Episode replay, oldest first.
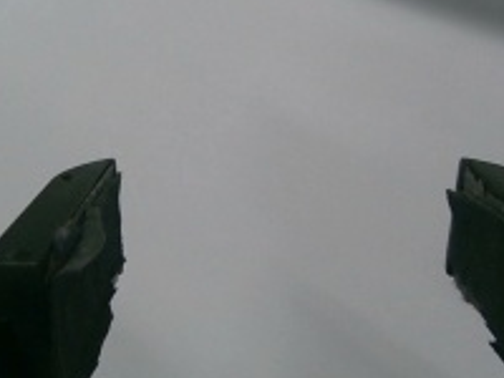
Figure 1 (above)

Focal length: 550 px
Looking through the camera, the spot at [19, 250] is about 0.071 metres away.
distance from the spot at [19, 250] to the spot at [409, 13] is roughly 0.201 metres
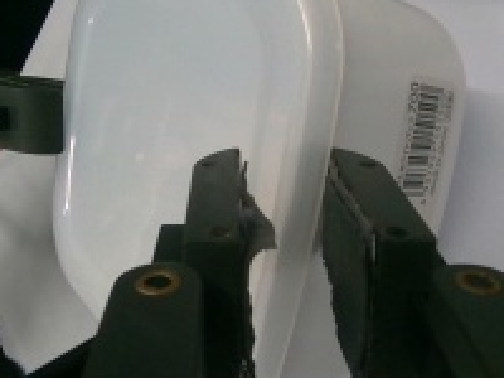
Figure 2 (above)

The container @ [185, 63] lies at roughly 0.141 metres from the camera.
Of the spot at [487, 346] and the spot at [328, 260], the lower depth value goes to the spot at [487, 346].
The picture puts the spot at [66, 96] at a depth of 0.201 metres.
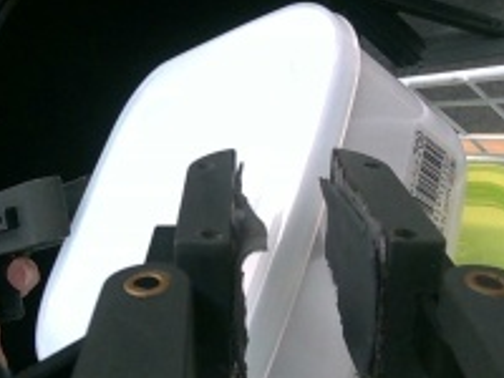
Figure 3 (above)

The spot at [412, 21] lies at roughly 1.583 metres from the camera.
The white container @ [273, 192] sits 0.100 metres from the camera.
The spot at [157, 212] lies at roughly 0.177 metres from the camera.
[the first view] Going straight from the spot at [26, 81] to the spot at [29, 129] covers 0.032 metres.
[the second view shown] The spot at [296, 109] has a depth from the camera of 0.096 metres.
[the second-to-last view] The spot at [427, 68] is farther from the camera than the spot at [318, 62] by 0.038 metres.
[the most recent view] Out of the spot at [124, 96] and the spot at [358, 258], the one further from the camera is the spot at [124, 96].
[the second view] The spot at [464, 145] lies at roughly 0.165 metres from the camera.
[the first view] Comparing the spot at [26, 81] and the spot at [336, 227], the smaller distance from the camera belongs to the spot at [336, 227].
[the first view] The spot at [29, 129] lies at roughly 0.265 metres from the camera.
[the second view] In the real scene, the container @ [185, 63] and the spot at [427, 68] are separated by 0.060 metres, point to point.
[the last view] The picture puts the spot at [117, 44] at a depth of 1.131 metres.
